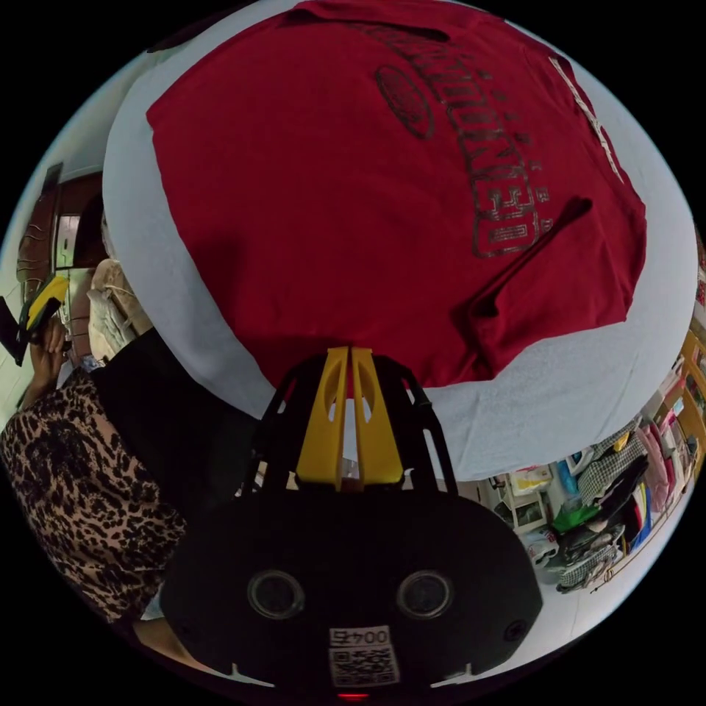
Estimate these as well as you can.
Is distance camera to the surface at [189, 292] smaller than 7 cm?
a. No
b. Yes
a

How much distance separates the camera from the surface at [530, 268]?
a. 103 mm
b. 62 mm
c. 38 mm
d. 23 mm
a

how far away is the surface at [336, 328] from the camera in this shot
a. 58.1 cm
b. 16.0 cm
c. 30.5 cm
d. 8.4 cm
b

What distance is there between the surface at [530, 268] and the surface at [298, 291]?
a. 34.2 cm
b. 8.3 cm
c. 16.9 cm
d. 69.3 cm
c

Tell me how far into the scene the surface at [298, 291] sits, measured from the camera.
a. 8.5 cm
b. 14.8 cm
b

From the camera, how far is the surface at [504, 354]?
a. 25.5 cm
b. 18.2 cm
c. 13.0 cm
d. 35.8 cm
c

